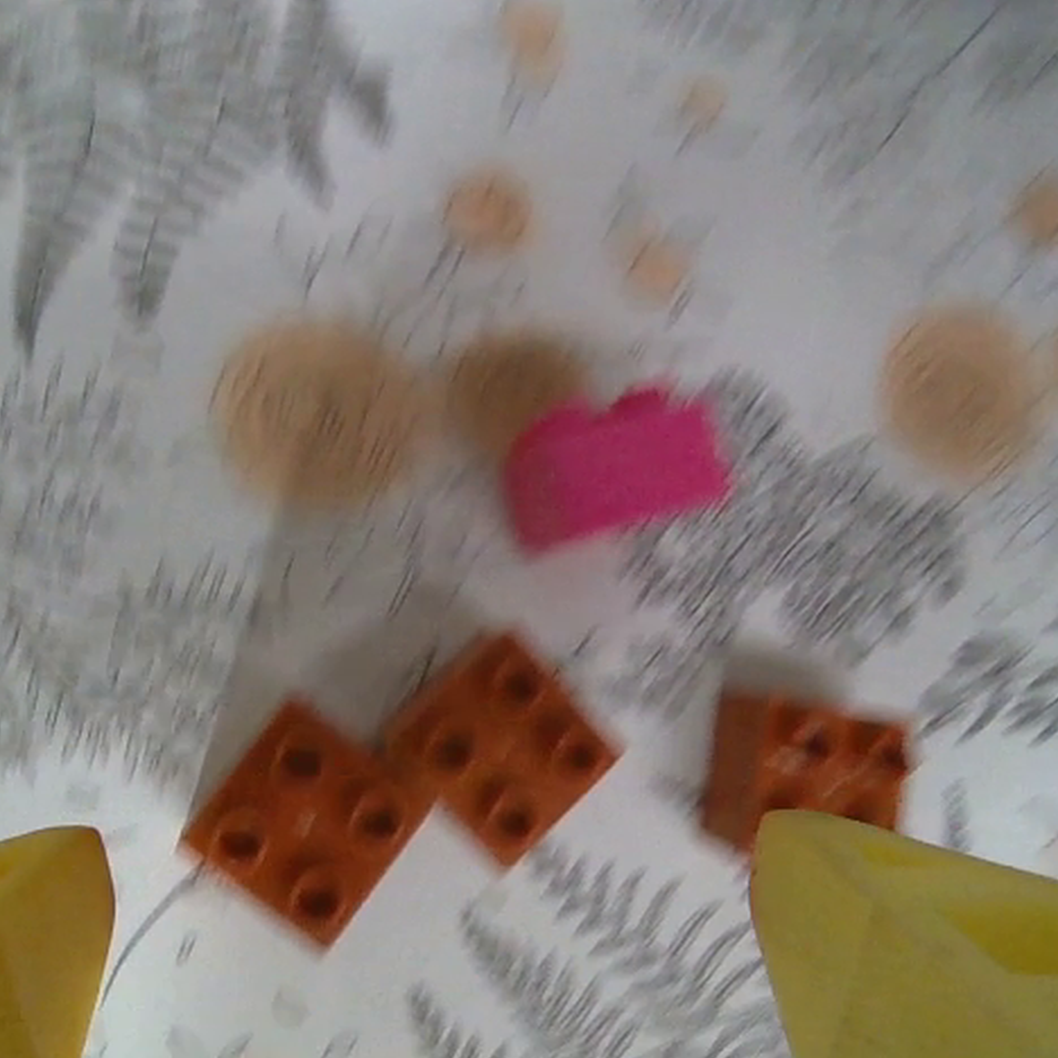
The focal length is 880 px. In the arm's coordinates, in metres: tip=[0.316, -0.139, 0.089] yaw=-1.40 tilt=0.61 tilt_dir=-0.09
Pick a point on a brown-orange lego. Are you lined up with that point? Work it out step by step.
Brown-orange lego: at (500, 738)
Where the gripper would land if lowered vertically: (370, 791)
Gap right in the picture ≈ 0.024 m
Gap up in the picture ≈ 0.008 m
Picture right, in the arm's axes = (cos(yaw), sin(yaw)) = (cos(-1.40), sin(-1.40)) = (0.170, -0.985)
Picture up, in the arm's axes = (-sin(yaw), cos(yaw)) = (0.985, 0.170)
Move = gap right × picture right + gap up × picture up = 0.024 × (0.170, -0.985) + 0.008 × (0.985, 0.170) = (0.012, -0.022) m
Target = tip + move = (0.316, -0.139) + (0.012, -0.022) = (0.328, -0.161) m
Distance to move = √(0.012² + (-0.022)²) = 0.025 m
Lined up (within 0.02 m)? 0.025 ≥ 0.02, so no
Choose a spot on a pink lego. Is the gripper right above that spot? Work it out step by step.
Pink lego: at (636, 462)
Where the gripper would land if lowered vertically: (370, 791)
Gap right in the picture ≈ 0.046 m
Gap up in the picture ≈ 0.055 m
Picture right, in the arm's axes = (cos(yaw), sin(yaw)) = (cos(-1.40), sin(-1.40)) = (0.170, -0.985)
Picture up, in the arm's axes = (-sin(yaw), cos(yaw)) = (0.985, 0.170)
Move = gap right × picture right + gap up × picture up = 0.046 × (0.170, -0.985) + 0.055 × (0.985, 0.170) = (0.062, -0.036) m
Target = tip + move = (0.316, -0.139) + (0.062, -0.036) = (0.378, -0.175) m
Distance to move = √(0.062² + (-0.036)²) = 0.072 m
Lined up (within 0.02 m)? 0.072 ≥ 0.02, so no
